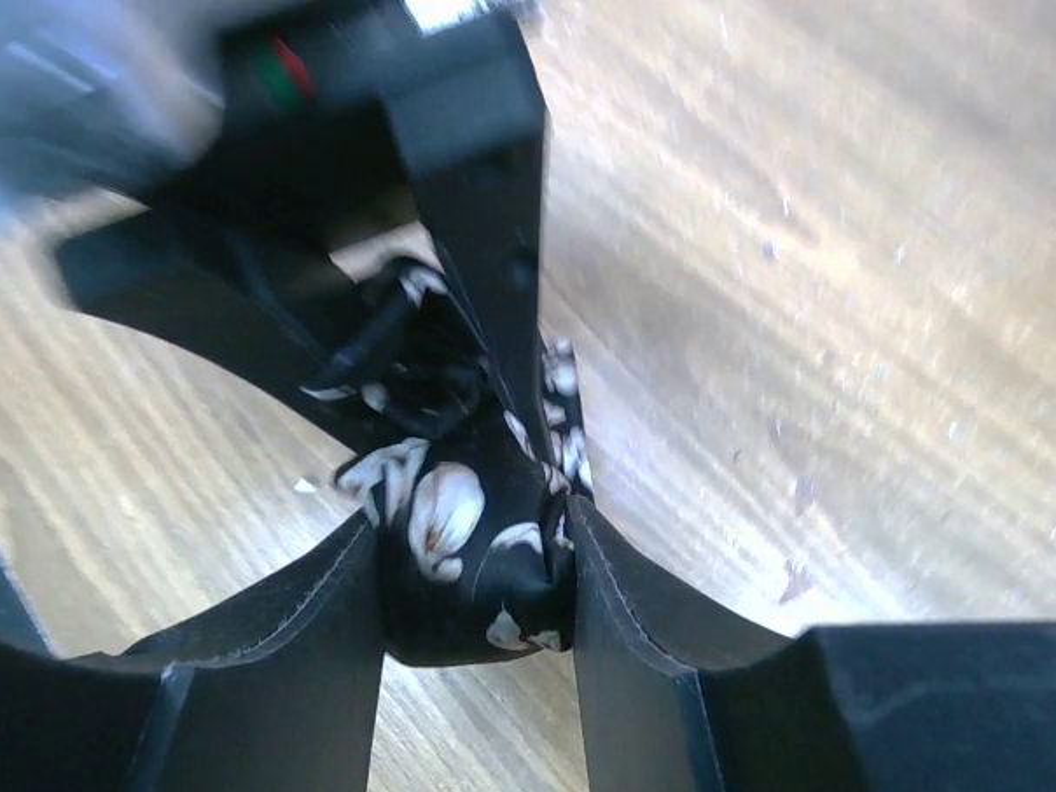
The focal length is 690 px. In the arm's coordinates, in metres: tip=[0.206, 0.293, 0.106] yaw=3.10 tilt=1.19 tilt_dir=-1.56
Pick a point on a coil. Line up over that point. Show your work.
Coil: pixel (460, 516)
Going straight down, the gripper lands at: (478, 513)
Error right in the picture ≈ 0.000 m
Error up in the picture ≈ -0.004 m
Picture right, in the arm's axes = (cos(yaw), sin(yaw)) = (cos(3.10), sin(3.10)) = (-0.999, 0.042)
Picture up, in the arm's axes = (-sin(yaw), cos(yaw)) = (-0.042, -0.999)
Move = error right × picture right + error up × picture up = 0.000 × (-0.999, 0.042) + (-0.004) × (-0.042, -0.999) = (0.000, 0.004) m
New position = tip + move = (0.206, 0.293) + (0.000, 0.004) = (0.206, 0.297) m
Length of the move = √(0.000² + 0.004²) = 0.004 m
Lined up before moving (within 0.02 m)? 0.004 < 0.02, so yes
